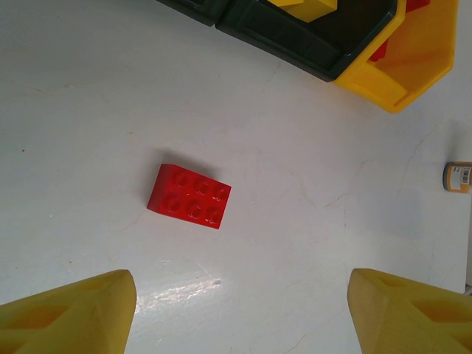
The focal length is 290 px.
To bring the tool in line with the red brick at column 189, row 195, nudge it left.
